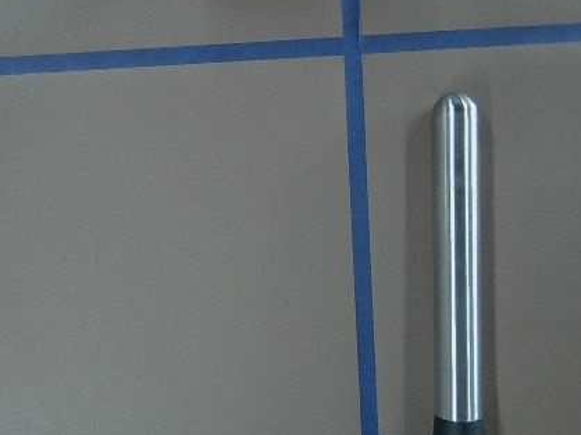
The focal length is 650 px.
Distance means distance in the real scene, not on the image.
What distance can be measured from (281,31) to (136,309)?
0.573ft

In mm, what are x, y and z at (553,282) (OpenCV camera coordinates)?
(147, 37, 366)

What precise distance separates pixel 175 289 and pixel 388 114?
15.4 centimetres

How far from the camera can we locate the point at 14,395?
365 millimetres

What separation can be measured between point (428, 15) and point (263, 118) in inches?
4.15

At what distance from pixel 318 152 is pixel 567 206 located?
0.14 m

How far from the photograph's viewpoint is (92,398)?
366 mm

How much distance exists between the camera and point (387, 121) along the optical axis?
36.0 centimetres

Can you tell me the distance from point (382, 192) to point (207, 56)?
0.12 metres

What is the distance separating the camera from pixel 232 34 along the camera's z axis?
1.167ft

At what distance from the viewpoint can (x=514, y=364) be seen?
368 millimetres

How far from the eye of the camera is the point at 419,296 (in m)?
0.36

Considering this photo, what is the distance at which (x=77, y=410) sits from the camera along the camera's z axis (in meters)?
0.37

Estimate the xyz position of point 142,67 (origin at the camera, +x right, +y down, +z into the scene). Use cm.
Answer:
(-8.2, -8.3, 35.6)

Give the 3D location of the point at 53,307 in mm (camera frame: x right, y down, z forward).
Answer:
(-135, 51, 363)

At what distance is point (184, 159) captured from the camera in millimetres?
359

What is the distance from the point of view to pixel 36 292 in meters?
0.36

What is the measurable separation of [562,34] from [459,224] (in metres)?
0.12
